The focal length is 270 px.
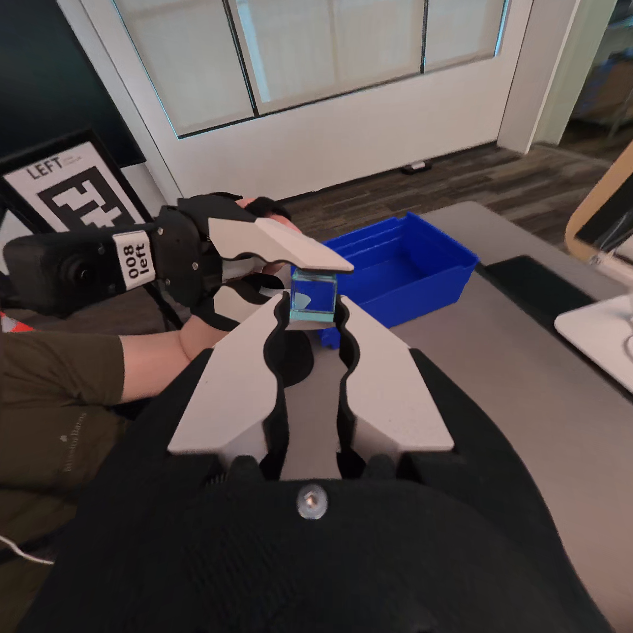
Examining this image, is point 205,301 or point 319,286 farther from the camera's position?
point 205,301

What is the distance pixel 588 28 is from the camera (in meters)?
2.131

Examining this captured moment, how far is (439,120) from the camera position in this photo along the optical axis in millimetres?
2639

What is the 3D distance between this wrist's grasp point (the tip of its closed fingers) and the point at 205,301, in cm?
9.9

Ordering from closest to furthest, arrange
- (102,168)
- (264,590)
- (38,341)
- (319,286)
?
(264,590), (319,286), (38,341), (102,168)

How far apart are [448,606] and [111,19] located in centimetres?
298.3

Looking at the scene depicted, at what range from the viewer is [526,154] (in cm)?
263.9

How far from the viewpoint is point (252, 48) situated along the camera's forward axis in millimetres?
2053

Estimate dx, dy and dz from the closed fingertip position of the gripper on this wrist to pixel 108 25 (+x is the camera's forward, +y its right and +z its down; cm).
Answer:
(161.8, -138.7, -192.5)

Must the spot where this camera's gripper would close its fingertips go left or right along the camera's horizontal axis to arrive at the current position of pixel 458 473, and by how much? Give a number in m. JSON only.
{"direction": "right", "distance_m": 0.033}

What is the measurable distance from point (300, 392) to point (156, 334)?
10.38 inches

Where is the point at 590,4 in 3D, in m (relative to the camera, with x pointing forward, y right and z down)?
(2.049, 2.116, -2.406)

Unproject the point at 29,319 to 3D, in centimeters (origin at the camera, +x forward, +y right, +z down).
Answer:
(207.4, -224.1, 2.2)

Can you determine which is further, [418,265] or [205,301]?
[418,265]

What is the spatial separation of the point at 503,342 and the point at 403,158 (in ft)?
9.743

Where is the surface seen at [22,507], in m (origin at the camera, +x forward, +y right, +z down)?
(0.272, -0.301, 0.196)

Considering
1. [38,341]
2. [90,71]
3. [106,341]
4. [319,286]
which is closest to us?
[319,286]

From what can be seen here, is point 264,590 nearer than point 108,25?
Yes

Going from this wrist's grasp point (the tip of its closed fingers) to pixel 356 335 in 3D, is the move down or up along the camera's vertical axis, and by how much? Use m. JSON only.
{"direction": "down", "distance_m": 0.020}

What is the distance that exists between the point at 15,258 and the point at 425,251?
1.922ft

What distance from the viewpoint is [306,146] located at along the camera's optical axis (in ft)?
8.290

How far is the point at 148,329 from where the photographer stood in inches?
70.06

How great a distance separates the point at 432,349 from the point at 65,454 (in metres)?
0.532

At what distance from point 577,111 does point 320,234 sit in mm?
2877

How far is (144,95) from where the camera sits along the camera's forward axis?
2030mm

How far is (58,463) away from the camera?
31.3cm

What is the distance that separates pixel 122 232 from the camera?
184 millimetres
